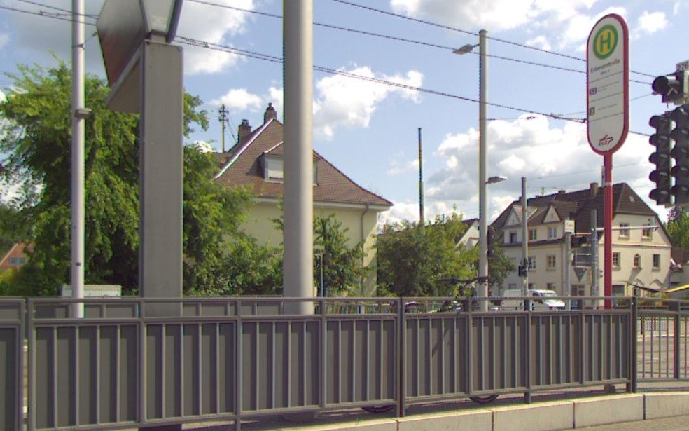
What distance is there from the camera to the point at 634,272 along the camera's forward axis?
71.8 m

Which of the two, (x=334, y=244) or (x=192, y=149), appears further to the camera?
(x=334, y=244)

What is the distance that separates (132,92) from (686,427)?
5.73 meters

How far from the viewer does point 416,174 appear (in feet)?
150

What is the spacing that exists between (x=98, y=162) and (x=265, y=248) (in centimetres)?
762

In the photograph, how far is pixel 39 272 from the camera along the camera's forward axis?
24.2 meters

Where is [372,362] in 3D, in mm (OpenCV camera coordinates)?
(232, 1156, 5543)

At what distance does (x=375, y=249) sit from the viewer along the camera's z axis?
3771cm

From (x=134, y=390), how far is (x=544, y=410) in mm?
3710

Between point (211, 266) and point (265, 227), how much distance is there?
615cm

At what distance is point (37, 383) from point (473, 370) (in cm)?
355

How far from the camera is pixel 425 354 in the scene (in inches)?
229

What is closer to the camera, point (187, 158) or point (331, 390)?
point (331, 390)

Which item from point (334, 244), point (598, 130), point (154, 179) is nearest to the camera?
point (154, 179)

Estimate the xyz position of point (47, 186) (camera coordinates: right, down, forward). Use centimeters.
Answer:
(-1137, -101, 2684)

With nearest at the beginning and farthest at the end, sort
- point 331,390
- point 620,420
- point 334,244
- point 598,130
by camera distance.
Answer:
point 331,390 < point 620,420 < point 598,130 < point 334,244

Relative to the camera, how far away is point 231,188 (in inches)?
1177

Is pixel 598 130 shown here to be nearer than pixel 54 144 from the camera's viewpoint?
Yes

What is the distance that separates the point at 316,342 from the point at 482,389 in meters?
1.74

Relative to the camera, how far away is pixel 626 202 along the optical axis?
72253mm

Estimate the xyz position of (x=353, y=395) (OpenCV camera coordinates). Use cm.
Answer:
(8, 140, 548)

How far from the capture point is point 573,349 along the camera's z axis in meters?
6.70

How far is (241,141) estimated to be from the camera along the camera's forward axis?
37.1 metres
